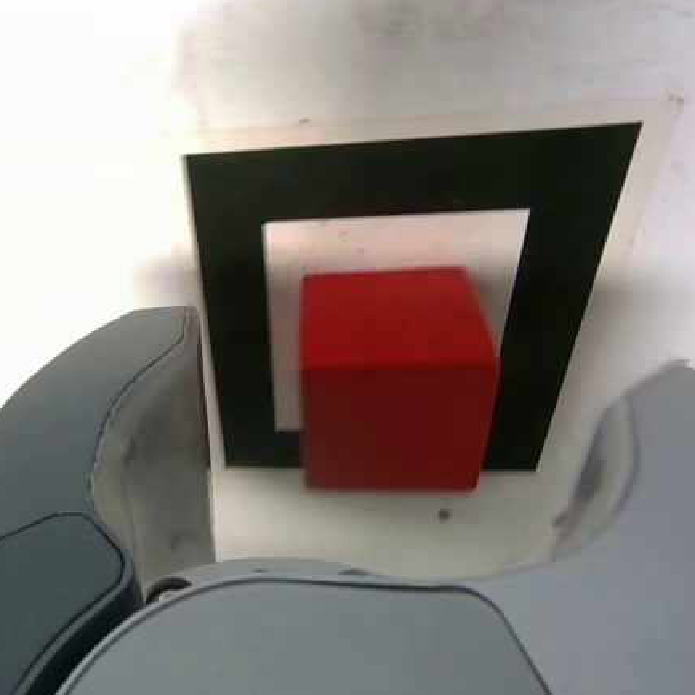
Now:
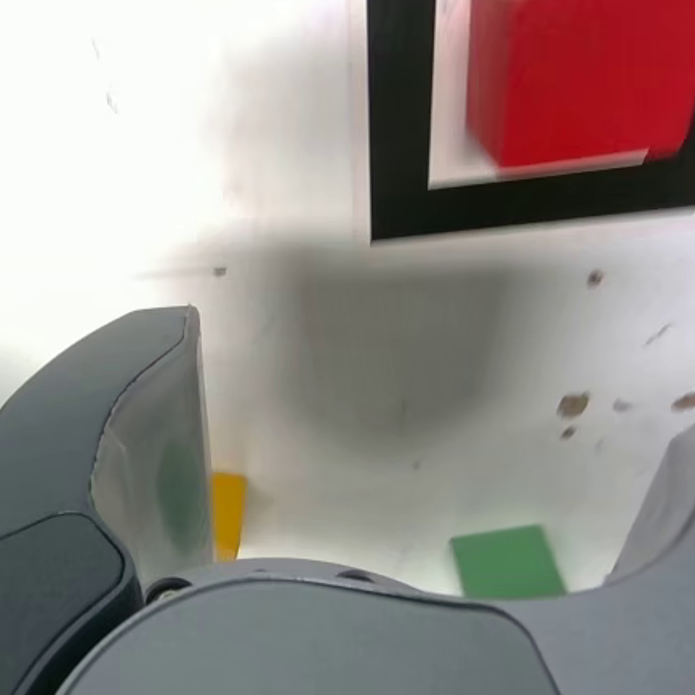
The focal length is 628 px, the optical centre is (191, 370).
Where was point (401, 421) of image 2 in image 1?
hidden
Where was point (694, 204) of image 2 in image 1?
[531, 468]
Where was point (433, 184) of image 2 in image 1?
[279, 428]
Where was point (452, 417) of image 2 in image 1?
hidden
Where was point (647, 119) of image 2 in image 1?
[435, 474]
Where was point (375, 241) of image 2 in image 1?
[228, 466]
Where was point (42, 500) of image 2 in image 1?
on the gripper
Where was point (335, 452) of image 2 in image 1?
hidden
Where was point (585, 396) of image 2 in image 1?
hidden
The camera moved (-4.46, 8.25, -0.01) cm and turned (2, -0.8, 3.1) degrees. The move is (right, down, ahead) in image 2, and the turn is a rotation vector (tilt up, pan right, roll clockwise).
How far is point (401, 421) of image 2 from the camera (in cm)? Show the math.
In image 1: hidden, so can't triangulate
Depth by eye ≈ 25.5 cm
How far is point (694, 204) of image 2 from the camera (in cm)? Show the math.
In image 1: (531, 468)
Lens distortion: small
Without the rotation = (531, 468) rotated by (-2, 0.8, -3.1) degrees = (550, 472)
Parallax in y = 472 − 204 = 268 px
Pixels from centre = 472 − 370 = 102 px
Depth = (focal length × move down − pixels from centre × move ahead) / parallax = (628 × 8.25 − 102 × (-0.01)) / 268 = (5181 − (-1.02)) / 268 = 5182.02 / 268 = 19.3 cm
